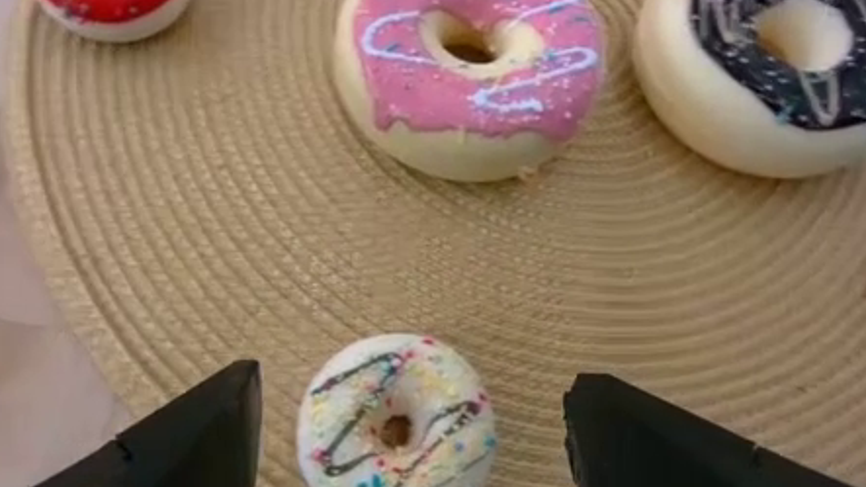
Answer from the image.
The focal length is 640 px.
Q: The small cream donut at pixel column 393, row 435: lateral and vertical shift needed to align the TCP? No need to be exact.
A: left by 0 centimetres / down by 3 centimetres
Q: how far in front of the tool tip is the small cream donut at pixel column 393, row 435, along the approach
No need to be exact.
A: 4 centimetres
